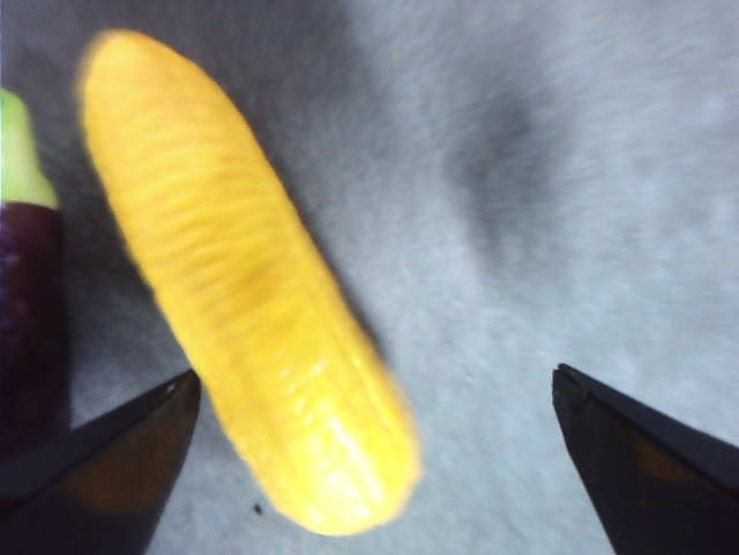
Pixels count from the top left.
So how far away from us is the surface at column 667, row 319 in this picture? 18.3 centimeters
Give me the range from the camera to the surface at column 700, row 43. 17.0 centimeters
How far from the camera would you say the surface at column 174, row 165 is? 12.3 centimeters
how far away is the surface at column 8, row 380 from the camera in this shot 12.0 centimeters
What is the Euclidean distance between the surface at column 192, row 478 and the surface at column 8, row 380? 6.4 centimeters
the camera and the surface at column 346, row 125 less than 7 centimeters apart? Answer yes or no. No
